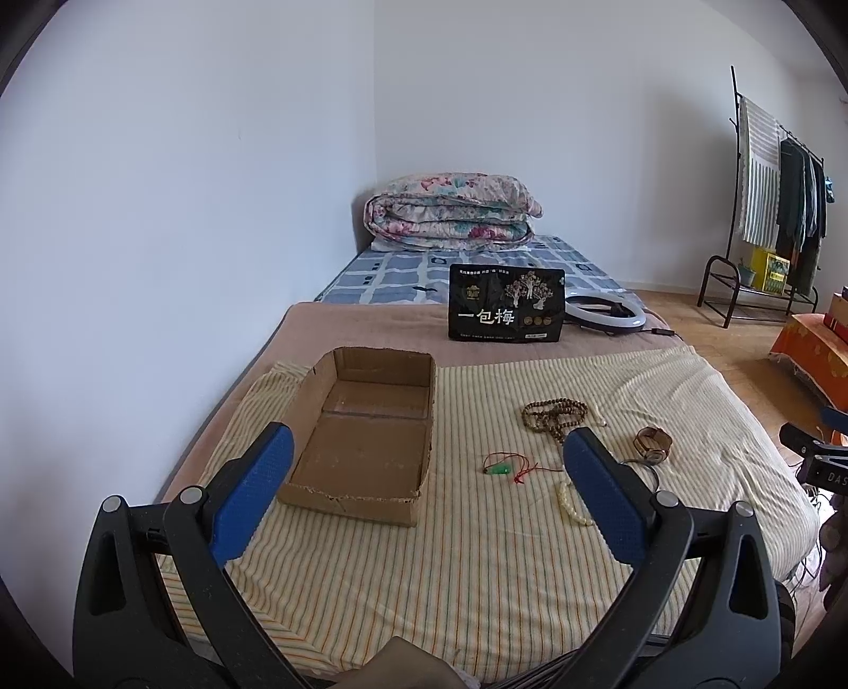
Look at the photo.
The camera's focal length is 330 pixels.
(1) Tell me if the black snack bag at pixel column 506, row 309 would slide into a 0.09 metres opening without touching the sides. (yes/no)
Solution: No
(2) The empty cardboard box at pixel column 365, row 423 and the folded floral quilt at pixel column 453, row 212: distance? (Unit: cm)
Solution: 107.0 centimetres
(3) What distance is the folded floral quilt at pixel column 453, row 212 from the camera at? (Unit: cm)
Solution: 128.0 centimetres
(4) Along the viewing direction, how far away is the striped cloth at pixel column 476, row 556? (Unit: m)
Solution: 0.269 metres
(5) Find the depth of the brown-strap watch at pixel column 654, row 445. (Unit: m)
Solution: 0.369 metres
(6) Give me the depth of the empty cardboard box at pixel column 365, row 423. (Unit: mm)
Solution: 436 millimetres
